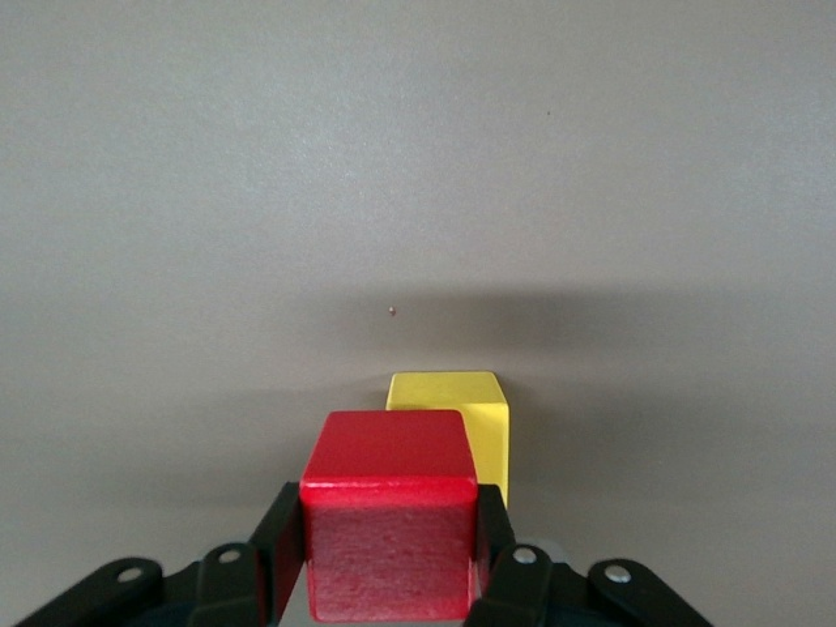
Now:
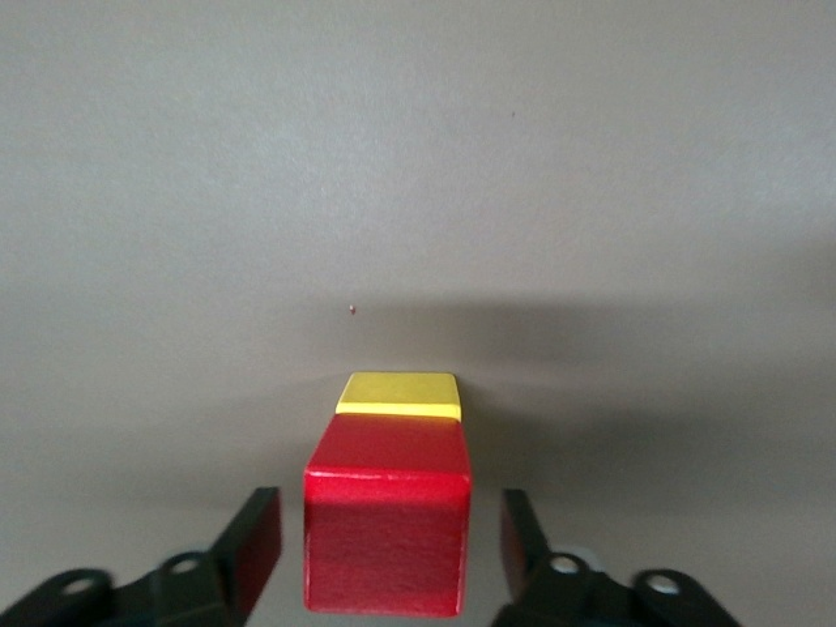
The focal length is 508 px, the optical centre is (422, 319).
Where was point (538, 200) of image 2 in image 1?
[574, 198]
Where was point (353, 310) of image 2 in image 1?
[393, 311]
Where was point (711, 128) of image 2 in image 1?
[745, 121]
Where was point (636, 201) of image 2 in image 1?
[671, 196]
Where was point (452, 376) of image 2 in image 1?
[493, 375]
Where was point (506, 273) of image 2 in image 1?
[543, 271]
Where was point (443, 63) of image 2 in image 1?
[478, 64]
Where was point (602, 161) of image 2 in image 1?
[637, 157]
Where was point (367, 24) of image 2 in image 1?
[402, 27]
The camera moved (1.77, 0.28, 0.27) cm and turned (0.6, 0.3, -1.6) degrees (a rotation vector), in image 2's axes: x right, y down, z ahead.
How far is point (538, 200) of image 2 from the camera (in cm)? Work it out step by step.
Match in image 1: (574, 198)
Lens distortion: small
Corrected for the turn = (574, 198) rotated by (-0.6, -0.3, 1.6) degrees = (574, 208)
Parallax in x = 574 - 538 = 36 px
Pixels from centre = 574 - 422 = 152 px
Depth = (focal length * move right - pixels from centre * move ahead) / parallax = (508 * 1.77 - 152 * 0.27) / 36 = (899.16 - 41.04) / 36 = 858.12 / 36 = 23.8 cm
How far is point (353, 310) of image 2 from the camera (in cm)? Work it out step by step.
Match in image 1: (393, 311)
Lens distortion: small
Corrected for the turn = (393, 311) rotated by (-0.6, -0.3, 1.6) degrees = (390, 315)
Parallax in x = 390 - 353 = 37 px
Pixels from centre = 390 - 422 = -32 px
Depth = (focal length * move right - pixels from centre * move ahead) / parallax = (508 * 1.77 - (-32) * 0.27) / 37 = (899.16 - (-8.64)) / 37 = 907.8 / 37 = 24.5 cm
